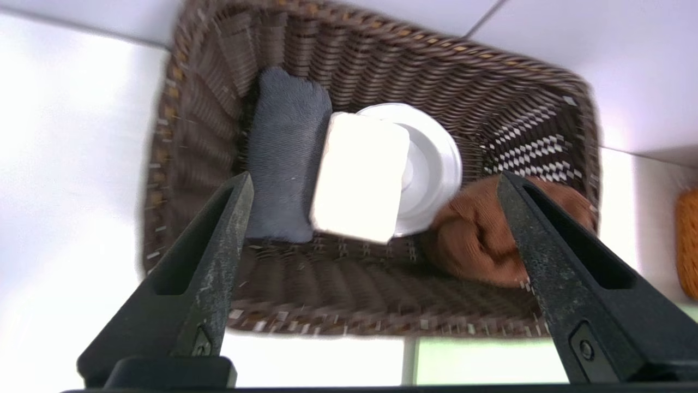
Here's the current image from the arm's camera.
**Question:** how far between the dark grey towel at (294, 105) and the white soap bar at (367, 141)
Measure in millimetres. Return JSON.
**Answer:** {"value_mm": 61}

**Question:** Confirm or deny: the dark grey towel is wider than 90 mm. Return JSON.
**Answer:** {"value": false}

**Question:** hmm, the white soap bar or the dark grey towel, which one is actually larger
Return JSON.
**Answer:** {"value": "dark grey towel"}

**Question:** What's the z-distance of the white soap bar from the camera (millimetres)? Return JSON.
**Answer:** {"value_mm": 273}

